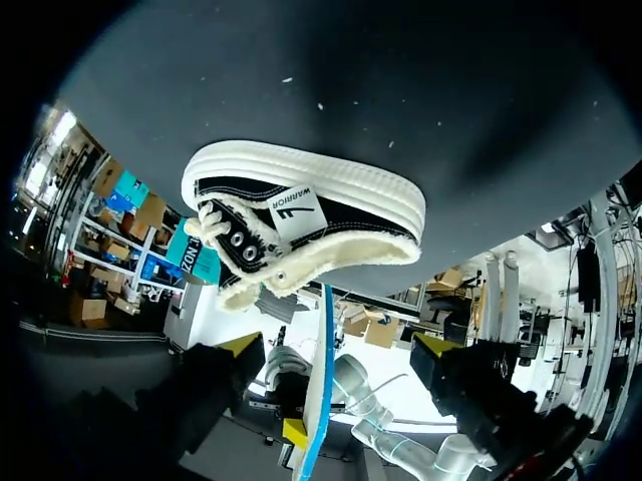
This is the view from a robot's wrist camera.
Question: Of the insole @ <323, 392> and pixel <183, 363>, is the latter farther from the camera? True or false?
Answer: False.

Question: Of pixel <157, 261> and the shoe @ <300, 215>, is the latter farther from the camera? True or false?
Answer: False.

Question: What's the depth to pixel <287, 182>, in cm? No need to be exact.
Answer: 14 cm.

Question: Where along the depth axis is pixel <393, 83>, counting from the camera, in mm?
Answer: 74 mm.

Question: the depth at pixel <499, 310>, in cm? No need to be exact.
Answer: 136 cm.

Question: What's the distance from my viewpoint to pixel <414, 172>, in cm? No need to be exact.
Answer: 13 cm.

